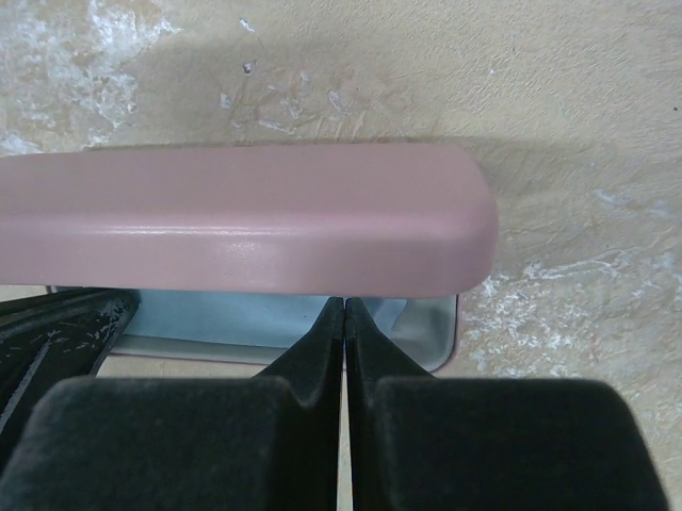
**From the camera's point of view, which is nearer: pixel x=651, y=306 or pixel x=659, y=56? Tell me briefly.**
Should be pixel x=659, y=56.

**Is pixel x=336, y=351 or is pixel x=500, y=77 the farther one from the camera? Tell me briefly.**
Pixel x=500, y=77 is the more distant one.

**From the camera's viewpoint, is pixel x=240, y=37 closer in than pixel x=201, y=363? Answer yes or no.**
Yes

